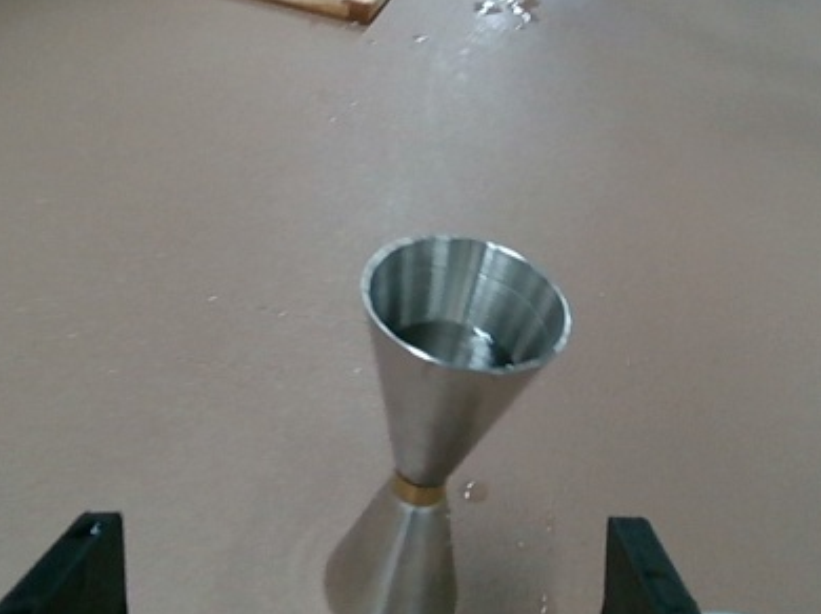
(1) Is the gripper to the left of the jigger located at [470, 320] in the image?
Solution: Yes.
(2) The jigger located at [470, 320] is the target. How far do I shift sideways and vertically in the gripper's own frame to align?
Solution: 2.3 cm to the right, then 3.4 cm up.
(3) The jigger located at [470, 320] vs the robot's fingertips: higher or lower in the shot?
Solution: Higher.
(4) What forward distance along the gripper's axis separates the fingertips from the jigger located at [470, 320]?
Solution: 4.4 cm.
